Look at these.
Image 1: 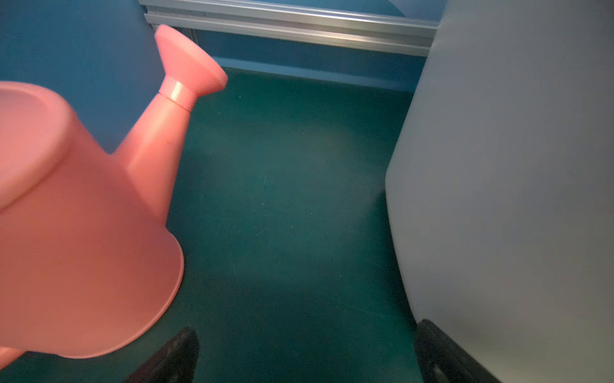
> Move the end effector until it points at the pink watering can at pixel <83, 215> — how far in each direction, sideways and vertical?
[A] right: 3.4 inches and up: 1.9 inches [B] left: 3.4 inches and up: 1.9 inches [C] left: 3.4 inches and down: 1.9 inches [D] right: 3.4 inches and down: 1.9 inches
B
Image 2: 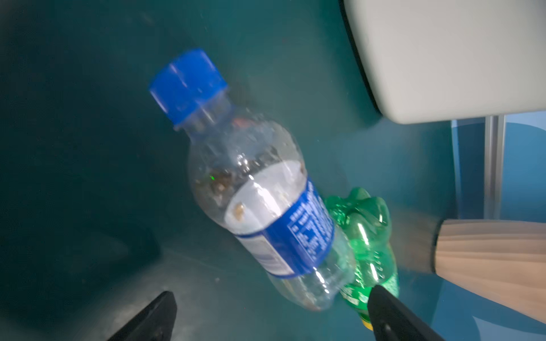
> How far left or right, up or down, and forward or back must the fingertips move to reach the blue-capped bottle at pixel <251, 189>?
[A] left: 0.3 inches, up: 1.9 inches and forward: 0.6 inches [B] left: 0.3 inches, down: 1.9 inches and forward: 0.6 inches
A
